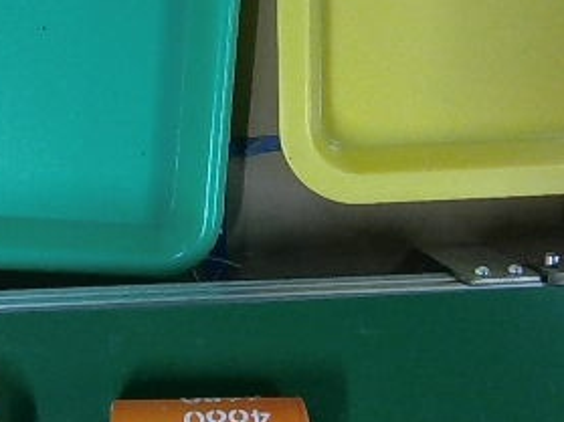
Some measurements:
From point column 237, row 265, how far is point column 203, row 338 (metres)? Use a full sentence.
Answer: The actual distance between point column 237, row 265 and point column 203, row 338 is close to 0.07 metres.
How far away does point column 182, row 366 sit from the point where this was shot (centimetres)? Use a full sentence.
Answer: In this image, the depth of point column 182, row 366 is roughly 40 centimetres.
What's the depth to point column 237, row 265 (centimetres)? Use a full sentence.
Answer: The camera is separated from point column 237, row 265 by 46 centimetres.
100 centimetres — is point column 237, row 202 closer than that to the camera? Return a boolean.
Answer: true
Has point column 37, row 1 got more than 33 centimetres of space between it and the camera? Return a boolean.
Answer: true
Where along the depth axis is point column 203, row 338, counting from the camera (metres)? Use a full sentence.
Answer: From the viewpoint of this photo, point column 203, row 338 is 0.40 metres away.
